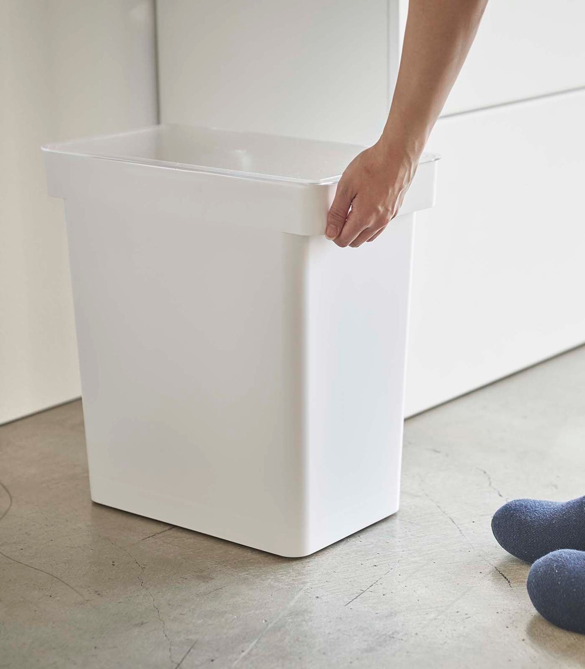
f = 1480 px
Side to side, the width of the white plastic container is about 36 cm.
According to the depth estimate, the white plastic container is 150 cm from the camera.
